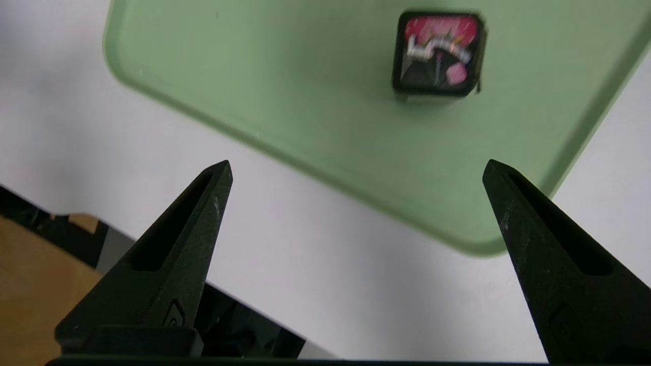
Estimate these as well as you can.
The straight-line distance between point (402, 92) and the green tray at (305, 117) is 10.8 cm.
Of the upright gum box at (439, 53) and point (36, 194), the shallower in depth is the upright gum box at (439, 53).
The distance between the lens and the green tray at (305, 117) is 26.6 cm.
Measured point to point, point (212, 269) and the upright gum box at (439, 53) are 26.4 cm apart.
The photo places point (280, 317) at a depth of 30.2 cm.
